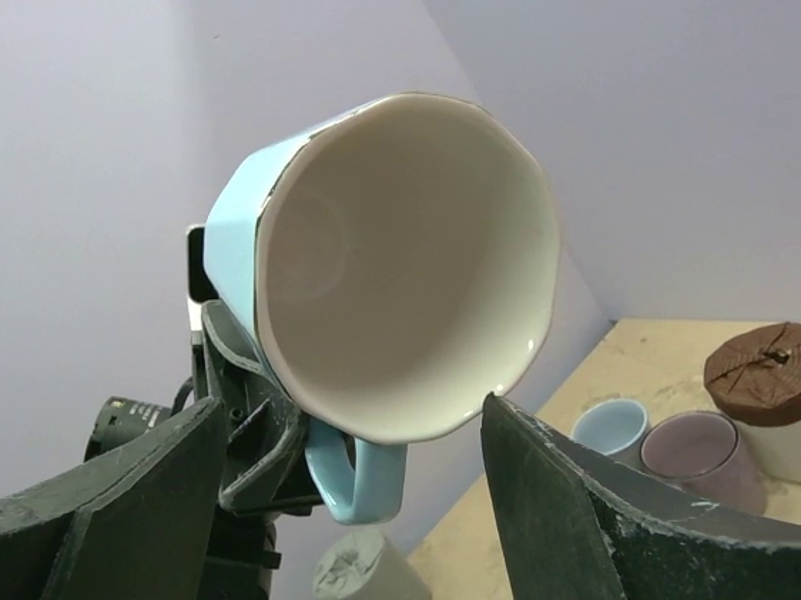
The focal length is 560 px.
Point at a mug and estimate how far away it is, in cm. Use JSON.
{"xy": [384, 244], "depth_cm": 16.7}
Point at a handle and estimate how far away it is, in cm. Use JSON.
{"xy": [362, 493], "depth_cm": 15.3}
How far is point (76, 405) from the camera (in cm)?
65.2
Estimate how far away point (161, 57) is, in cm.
66.5
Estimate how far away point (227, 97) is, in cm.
69.7
